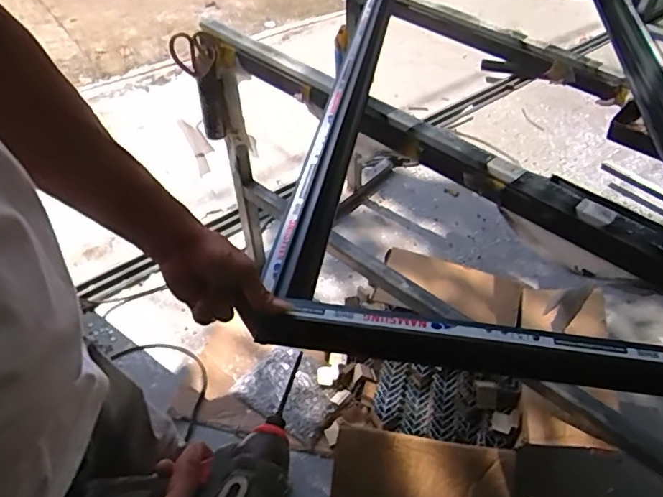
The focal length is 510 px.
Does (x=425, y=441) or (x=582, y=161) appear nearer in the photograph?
(x=425, y=441)

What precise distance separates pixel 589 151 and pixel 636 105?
4.030 feet

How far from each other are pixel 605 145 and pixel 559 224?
1527 mm

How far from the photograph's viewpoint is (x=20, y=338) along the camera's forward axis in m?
0.281

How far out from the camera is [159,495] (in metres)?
0.433

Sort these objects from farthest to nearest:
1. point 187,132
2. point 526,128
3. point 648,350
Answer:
point 526,128 → point 187,132 → point 648,350

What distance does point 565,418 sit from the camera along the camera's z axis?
908 mm

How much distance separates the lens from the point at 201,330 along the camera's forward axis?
4.693 feet

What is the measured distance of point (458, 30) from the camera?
1.139m

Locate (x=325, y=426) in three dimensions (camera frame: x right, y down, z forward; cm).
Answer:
(-1.0, 41.7, 121.9)

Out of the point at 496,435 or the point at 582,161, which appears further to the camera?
the point at 582,161

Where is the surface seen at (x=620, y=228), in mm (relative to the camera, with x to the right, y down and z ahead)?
(375, -27, 627)

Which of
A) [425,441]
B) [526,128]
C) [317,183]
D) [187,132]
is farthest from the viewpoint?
[526,128]

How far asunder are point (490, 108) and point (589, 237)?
1687 millimetres

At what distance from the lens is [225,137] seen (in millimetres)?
1204

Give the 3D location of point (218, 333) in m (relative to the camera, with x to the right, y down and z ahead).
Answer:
(-0.304, 0.231, 1.447)

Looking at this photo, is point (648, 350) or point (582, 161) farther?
point (582, 161)

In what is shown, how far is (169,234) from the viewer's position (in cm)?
48.4

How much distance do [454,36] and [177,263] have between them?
91.0 cm

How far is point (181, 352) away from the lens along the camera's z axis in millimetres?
1402

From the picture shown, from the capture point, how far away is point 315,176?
67.1 cm

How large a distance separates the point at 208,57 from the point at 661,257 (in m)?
0.930

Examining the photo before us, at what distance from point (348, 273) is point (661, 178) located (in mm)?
1126
